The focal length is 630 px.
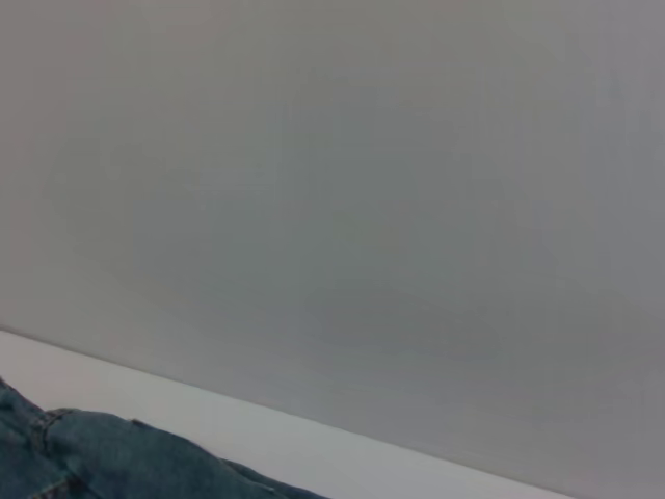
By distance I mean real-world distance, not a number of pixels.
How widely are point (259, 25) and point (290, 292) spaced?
0.169 meters

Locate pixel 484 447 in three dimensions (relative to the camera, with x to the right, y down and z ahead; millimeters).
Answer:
(87, 118, 381)

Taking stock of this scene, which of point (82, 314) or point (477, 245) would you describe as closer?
point (477, 245)

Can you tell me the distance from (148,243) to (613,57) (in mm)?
341

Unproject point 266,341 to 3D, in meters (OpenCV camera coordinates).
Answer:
(-0.052, 0.064, 0.448)

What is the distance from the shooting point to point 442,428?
393 mm

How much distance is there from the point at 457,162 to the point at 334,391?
18.4 cm

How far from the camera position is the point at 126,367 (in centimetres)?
54.5

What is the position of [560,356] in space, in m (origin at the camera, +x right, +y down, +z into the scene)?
(0.118, 0.056, 0.339)

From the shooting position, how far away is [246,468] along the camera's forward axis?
0.397 metres

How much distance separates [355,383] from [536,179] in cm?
18.2

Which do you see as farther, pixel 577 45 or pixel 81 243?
pixel 81 243

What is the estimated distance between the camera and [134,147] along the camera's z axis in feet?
1.486

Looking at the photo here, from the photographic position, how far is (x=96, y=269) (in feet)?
1.705

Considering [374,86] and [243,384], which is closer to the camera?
[374,86]

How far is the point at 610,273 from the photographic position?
12.31 inches

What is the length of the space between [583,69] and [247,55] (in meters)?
0.192

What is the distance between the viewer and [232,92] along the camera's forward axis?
0.394 m

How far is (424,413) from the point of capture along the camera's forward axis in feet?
1.301

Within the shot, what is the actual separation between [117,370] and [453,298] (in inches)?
12.68

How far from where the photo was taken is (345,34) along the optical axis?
0.344 metres
